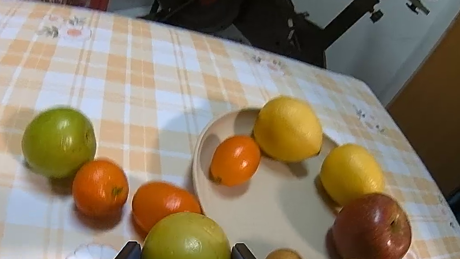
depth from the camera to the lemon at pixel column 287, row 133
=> 10.1 inches
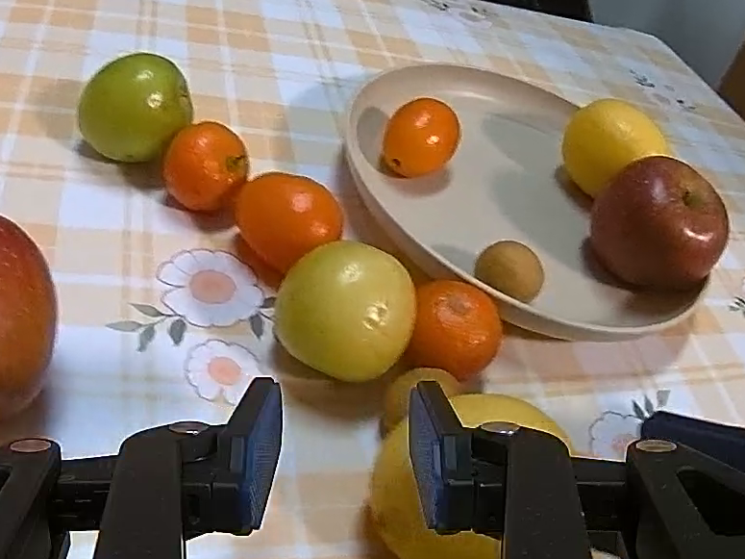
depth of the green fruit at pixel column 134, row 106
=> 10.7 inches
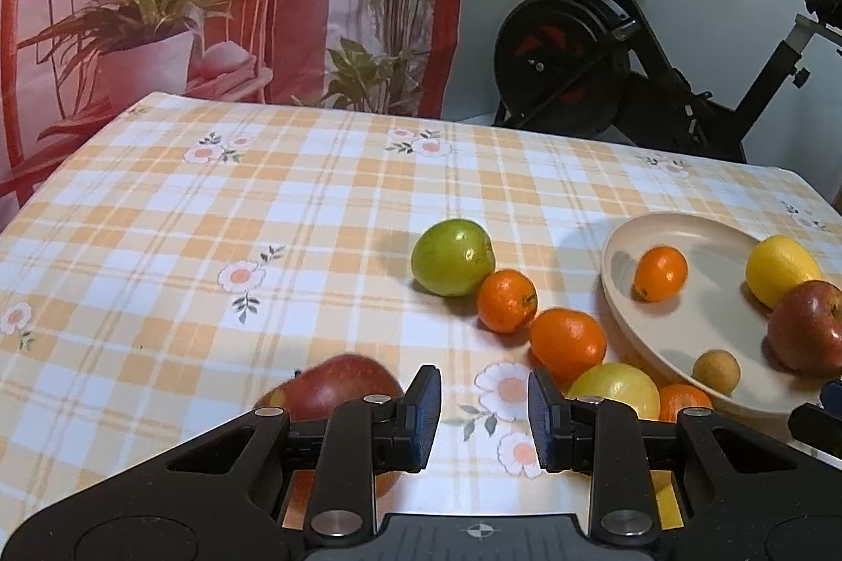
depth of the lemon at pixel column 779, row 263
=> 12.0 inches
